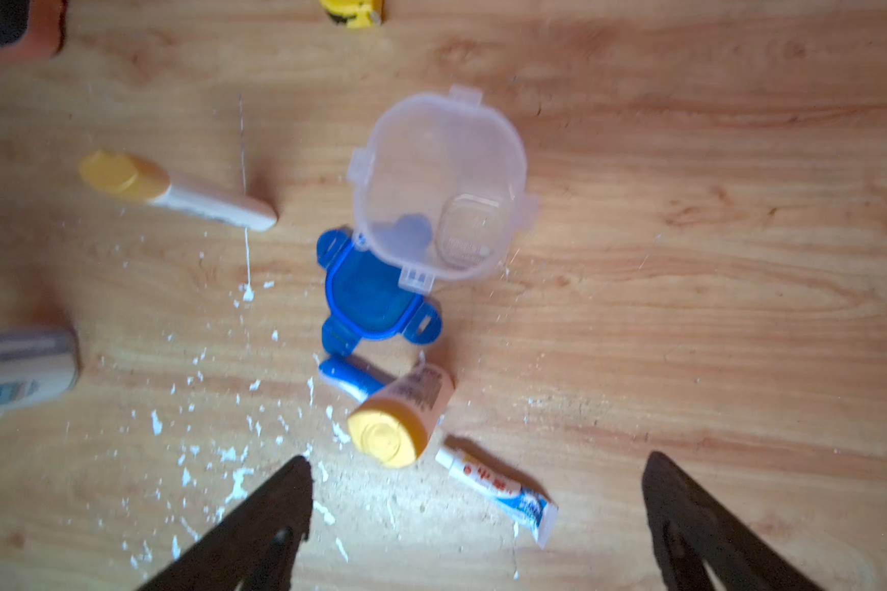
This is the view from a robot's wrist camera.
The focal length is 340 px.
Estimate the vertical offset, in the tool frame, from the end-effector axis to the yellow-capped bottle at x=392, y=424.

The gripper should go 5.1 cm down.

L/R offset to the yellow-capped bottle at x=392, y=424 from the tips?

From here, 4.5 cm left.

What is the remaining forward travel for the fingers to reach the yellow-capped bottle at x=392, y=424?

Looks like 6.1 cm.

